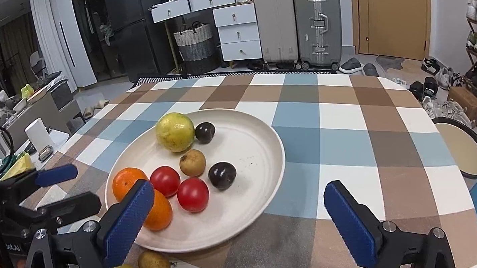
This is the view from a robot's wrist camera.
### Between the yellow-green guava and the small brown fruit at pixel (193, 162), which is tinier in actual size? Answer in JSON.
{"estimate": "small brown fruit"}

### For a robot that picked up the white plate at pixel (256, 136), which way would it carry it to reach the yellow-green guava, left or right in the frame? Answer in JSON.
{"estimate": "left"}

